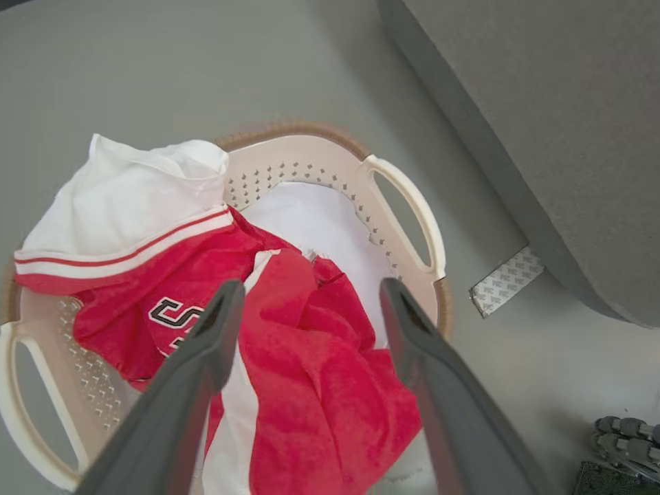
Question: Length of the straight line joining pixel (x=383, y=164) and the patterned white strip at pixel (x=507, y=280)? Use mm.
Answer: 290 millimeters

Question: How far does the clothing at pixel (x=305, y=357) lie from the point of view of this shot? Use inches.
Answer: 8.6 inches

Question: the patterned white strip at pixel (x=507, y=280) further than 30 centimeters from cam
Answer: Yes

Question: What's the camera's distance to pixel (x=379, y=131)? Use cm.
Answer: 47.3 centimeters

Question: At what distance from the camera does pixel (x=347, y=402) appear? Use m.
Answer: 0.211 meters

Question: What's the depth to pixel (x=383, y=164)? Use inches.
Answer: 10.9 inches

